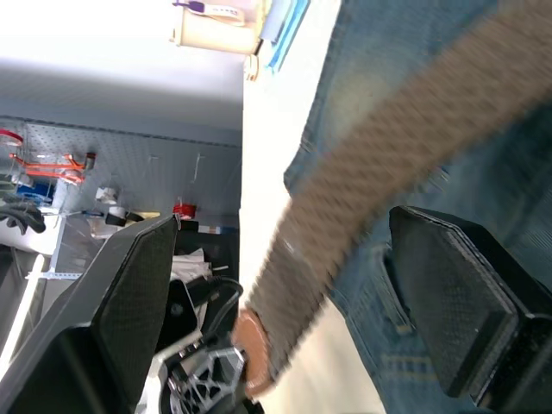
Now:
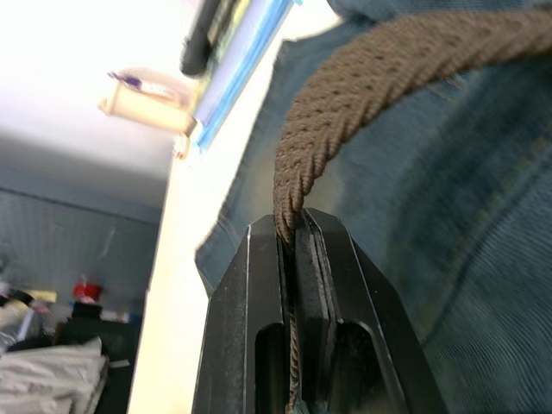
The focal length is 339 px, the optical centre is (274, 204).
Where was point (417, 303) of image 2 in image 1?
[498, 217]
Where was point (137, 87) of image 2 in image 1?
[201, 11]
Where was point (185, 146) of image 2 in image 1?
[255, 67]
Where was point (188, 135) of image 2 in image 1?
[257, 55]
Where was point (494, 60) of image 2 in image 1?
on the gripper
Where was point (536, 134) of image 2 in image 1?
out of view
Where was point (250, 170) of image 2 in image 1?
[329, 92]
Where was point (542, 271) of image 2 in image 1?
out of view
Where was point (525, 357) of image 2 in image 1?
out of view
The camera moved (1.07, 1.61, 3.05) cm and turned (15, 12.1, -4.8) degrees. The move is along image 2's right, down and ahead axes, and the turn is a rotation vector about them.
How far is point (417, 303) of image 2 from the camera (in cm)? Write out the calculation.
Match in image 1: (498, 217)
Lens distortion: small
Corrected for the turn = (498, 217) rotated by (-15, -12.1, 4.8) degrees = (409, 318)
Disparity in y = 318 − 303 = 15 px
Pixels from centre = 318 − 204 = 114 px
Depth = (focal length × move down − pixels from centre × move ahead) ÷ disparity = (339 × 1.61 − 114 × 3.05) ÷ 15 = (545.79 − 347.7) ÷ 15 = 198.09 ÷ 15 = 13.2 cm
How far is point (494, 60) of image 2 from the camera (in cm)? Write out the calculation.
Match in image 1: it moves with the camera, so can't triangulate
Depth by eye ≈ 6.0 cm
